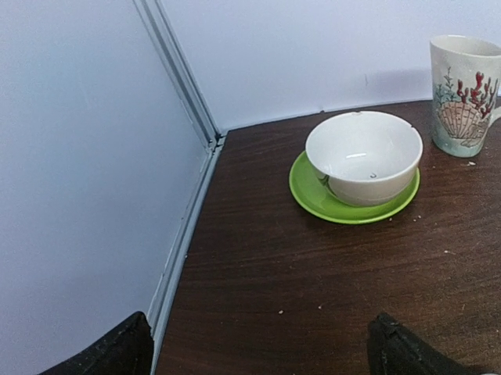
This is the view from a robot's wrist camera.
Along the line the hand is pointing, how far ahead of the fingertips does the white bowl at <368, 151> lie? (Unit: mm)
217 millimetres
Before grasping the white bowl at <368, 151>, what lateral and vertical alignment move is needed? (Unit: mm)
right by 125 millimetres; up by 15 millimetres
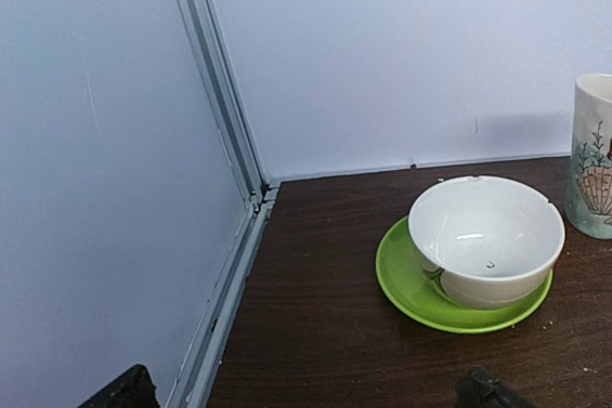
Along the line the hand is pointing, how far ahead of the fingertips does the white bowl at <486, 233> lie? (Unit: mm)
185 millimetres
